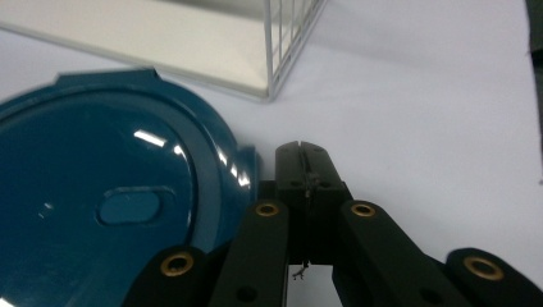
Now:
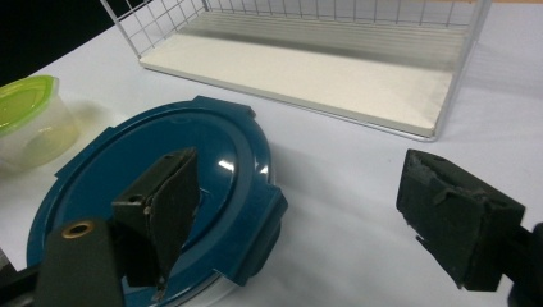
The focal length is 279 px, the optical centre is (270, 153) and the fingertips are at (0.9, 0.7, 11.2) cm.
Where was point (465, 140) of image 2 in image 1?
[300, 100]
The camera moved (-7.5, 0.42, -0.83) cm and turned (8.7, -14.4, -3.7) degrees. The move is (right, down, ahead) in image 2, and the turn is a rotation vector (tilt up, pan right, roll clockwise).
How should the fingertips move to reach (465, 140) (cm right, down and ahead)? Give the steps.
Match in image 1: (300, 100)
Lens distortion: small
Corrected for the turn = (300, 100) rotated by (-8.7, 14.4, 3.7) degrees = (376, 146)
Shift in x = 376 − 465 = -89 px
Pixels from centre = 376 − 270 = 106 px
Depth = (focal length × move right − pixels from centre × move ahead) ÷ shift = (279 × (-7.5) − 106 × (-0.83)) ÷ (-89) = (-2092.5 − (-87.98)) ÷ (-89) = -2004.52 ÷ (-89) = 22.5 cm
Right of the camera = (x − centre x) × depth ÷ focal length = (465 − 270) × 22.5 ÷ 279 = 15.7 cm
Down from the camera = (y − centre y) × depth ÷ focal length = (140 − 153) × 22.5 ÷ 279 = -1.0 cm
Offset = (right, down, depth) − fingertips = (15.7, -1.0, 22.5) − (0.9, 0.7, 11.2) = (14.8, -1.7, 11.3) cm
Is that point where the fingertips would close? no
